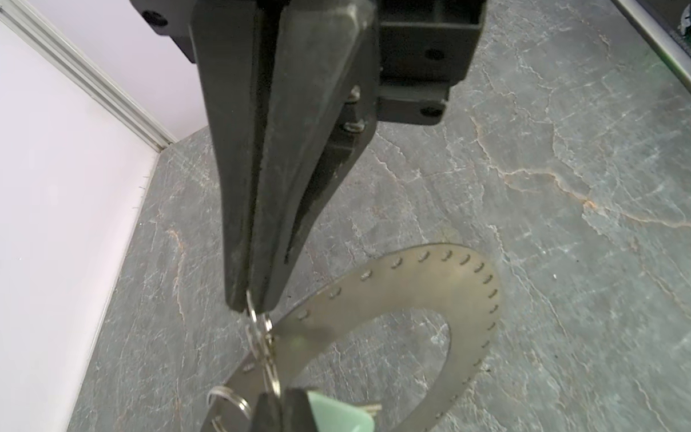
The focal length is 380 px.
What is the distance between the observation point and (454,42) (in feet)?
0.377

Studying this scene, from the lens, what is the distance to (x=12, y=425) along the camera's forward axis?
1.446 feet

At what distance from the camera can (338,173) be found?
132 mm

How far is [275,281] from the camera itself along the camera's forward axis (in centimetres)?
10.7

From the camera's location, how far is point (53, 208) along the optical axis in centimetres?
55.4

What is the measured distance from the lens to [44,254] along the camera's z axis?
1.727 feet

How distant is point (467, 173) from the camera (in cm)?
39.4

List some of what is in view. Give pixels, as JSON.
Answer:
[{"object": "split ring", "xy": [228, 401]}]

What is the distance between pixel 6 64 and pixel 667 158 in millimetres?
834

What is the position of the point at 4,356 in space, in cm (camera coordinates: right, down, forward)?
(-45.7, 17.8, 45.0)

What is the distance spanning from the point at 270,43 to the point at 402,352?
283 mm

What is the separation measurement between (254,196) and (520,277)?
0.910 ft

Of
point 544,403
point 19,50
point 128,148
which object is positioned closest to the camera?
point 544,403

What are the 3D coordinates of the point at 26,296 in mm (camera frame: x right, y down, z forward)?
(-464, 111, 491)

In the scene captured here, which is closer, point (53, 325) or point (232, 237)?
point (232, 237)

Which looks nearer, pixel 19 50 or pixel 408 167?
pixel 408 167

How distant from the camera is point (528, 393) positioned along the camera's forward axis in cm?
28.9

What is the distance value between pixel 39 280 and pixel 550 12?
73.8 cm
